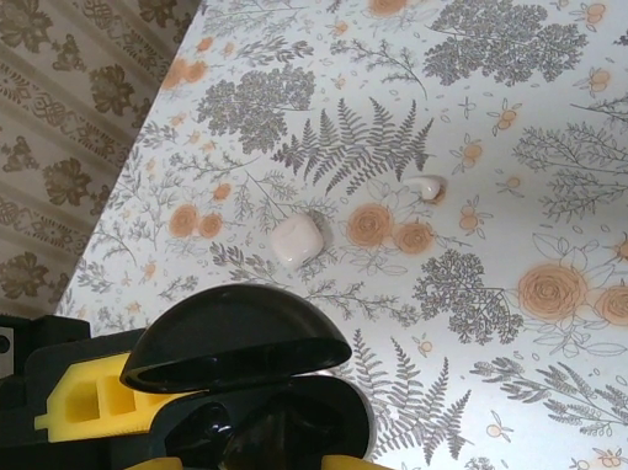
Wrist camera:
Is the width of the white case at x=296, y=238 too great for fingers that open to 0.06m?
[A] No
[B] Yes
[A] No
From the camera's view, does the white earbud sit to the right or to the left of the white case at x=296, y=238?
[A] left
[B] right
[B] right
